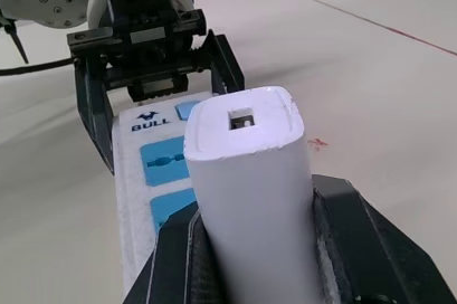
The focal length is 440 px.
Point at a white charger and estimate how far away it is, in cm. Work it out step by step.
Location: (245, 140)
Opposite edges: (204, 226), (310, 209)
Size in pixels = sqrt((310 - 204)^2 + (226 - 209)^2) = 107 px
Actual size: about 2.0 cm
Distance = focal length * actual size / size in pixels = 440 * 2.0 / 107 = 8.2 cm
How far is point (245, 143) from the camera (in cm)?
7.6
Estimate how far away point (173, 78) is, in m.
0.24
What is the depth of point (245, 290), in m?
0.08
